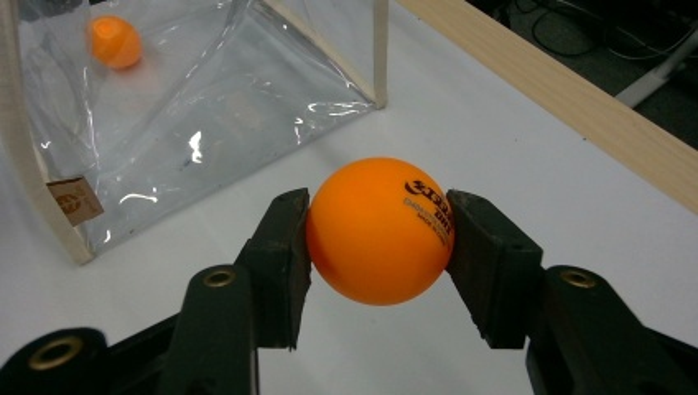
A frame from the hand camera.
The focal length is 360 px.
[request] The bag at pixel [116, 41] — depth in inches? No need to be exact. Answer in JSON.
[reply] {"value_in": 11}
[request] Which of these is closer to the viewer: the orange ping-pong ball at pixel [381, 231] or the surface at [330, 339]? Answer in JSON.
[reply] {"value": "orange ping-pong ball at pixel [381, 231]"}
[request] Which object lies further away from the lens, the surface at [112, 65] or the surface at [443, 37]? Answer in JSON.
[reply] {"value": "surface at [443, 37]"}
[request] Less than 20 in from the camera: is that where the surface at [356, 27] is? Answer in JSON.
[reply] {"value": true}
